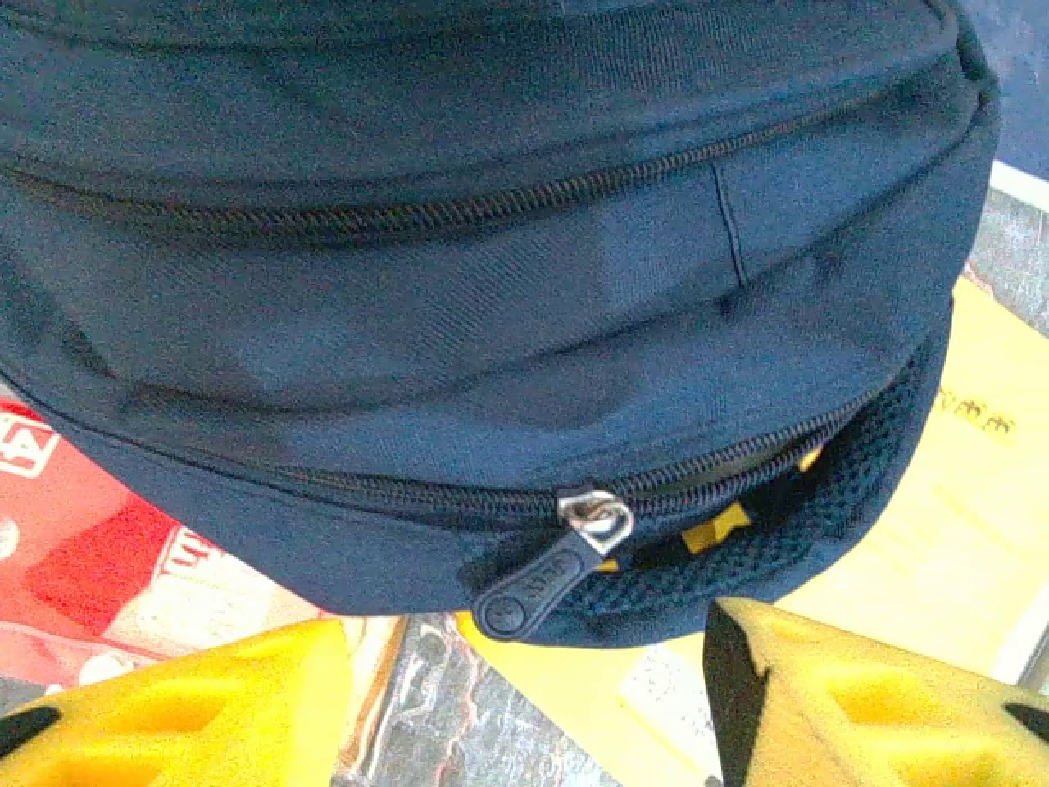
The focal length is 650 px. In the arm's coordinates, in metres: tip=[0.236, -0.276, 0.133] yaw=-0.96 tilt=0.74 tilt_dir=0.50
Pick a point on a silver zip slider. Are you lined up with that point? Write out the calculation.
Silver zip slider: at (518, 602)
Spot straight below the gripper: (509, 621)
Error right in the image ≈ 0.001 m
Error up in the image ≈ 0.003 m
Image right, in the arm's axes = (cos(yaw), sin(yaw)) = (cos(-0.96), sin(-0.96)) = (0.574, -0.819)
Image up, in the arm's axes = (-sin(yaw), cos(yaw)) = (0.819, 0.574)
Move = error right × image right + error up × image up = 0.001 × (0.574, -0.819) + 0.003 × (0.819, 0.574) = (0.003, 0.001) m
Target = tip + move = (0.236, -0.276) + (0.003, 0.001) = (0.239, -0.275) m
Length of the move = √(0.003² + 0.001²) = 0.003 m
Lined up (within 0.02 m)? 0.003 < 0.02, so yes
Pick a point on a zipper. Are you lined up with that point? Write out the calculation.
Zipper: at (322, 225)
Spot straight below the gripper: (509, 621)
Error right in the image ≈ -0.031 m
Error up in the image ≈ 0.060 m
Image right, in the arm's axes = (cos(yaw), sin(yaw)) = (cos(-0.96), sin(-0.96)) = (0.574, -0.819)
Image up, in the arm's axes = (-sin(yaw), cos(yaw)) = (0.819, 0.574)
Move = error right × image right + error up × image up = -0.031 × (0.574, -0.819) + 0.060 × (0.819, 0.574) = (0.031, 0.060) m
Target = tip + move = (0.236, -0.276) + (0.031, 0.060) = (0.267, -0.216) m
Length of the move = √(0.031² + 0.060²) = 0.068 m
Lined up (within 0.02 m)? 0.068 ≥ 0.02, so no
